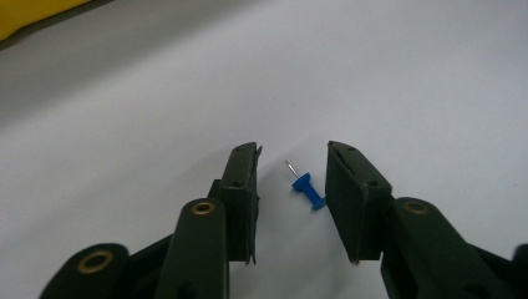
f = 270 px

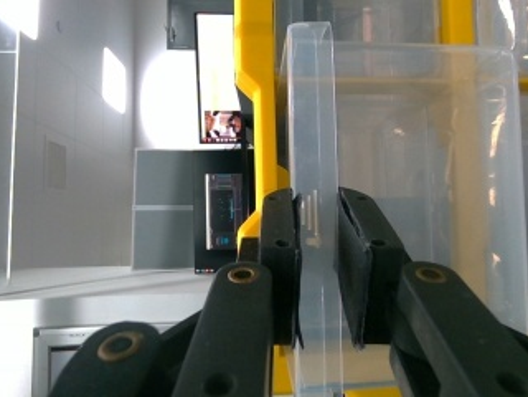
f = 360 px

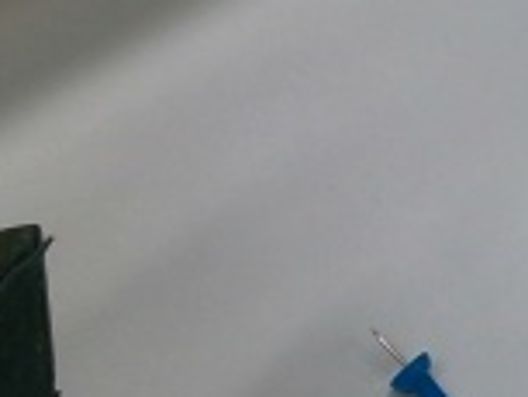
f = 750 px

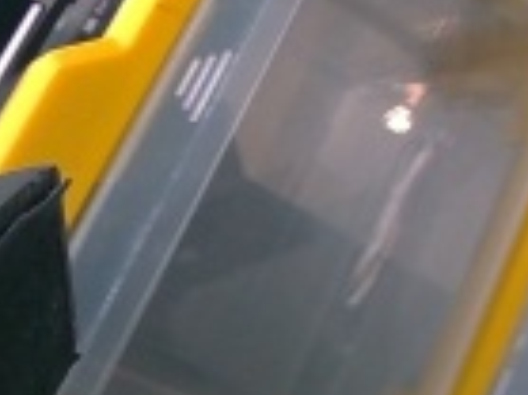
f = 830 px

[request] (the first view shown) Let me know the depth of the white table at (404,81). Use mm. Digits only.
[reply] 140
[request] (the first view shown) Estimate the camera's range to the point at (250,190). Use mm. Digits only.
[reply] 77
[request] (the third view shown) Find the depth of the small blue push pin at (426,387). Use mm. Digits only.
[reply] 136
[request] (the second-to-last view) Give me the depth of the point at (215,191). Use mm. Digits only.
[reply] 167
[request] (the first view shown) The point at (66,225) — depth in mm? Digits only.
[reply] 109
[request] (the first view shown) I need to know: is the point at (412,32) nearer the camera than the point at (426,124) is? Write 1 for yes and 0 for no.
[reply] 0
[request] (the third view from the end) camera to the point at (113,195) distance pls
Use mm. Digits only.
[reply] 3261
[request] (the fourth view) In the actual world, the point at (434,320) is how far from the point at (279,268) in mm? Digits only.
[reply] 37
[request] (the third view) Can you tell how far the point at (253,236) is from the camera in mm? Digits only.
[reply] 160
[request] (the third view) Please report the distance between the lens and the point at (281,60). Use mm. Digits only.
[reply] 189
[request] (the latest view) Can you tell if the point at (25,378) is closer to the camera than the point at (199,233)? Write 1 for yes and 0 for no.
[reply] 1
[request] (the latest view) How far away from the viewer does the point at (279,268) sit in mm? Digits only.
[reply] 150
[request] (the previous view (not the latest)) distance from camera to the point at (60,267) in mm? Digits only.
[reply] 158
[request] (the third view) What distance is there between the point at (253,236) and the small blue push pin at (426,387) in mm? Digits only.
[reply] 48
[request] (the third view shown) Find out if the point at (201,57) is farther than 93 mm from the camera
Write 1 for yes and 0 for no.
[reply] 1
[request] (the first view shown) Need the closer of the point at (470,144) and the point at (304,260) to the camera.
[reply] point at (304,260)
